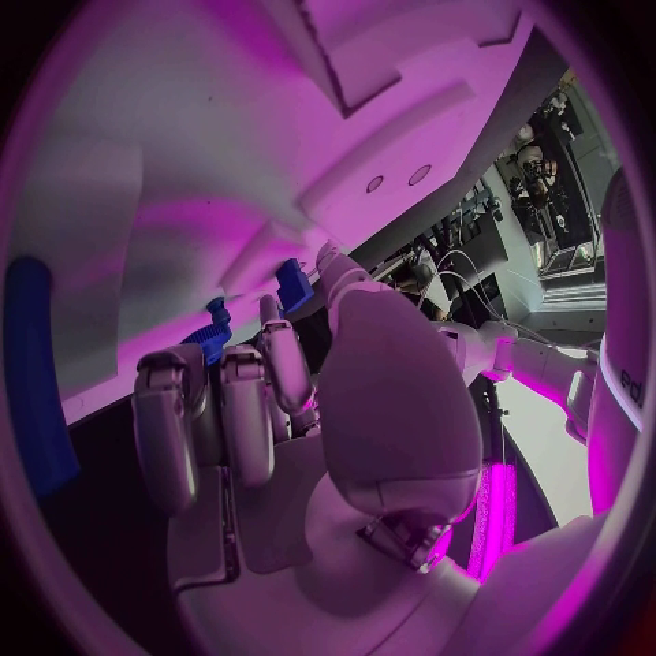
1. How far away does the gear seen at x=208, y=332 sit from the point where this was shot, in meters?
Around 0.149 m.
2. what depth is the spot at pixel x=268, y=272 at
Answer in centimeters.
Around 12.5 cm.
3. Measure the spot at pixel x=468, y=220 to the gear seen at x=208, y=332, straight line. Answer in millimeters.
Around 1559 mm.
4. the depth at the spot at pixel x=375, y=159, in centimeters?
Around 7.5 cm.
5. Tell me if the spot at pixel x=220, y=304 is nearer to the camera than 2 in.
Nope.
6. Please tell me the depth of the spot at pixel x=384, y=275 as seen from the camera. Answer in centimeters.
Around 150.2 cm.
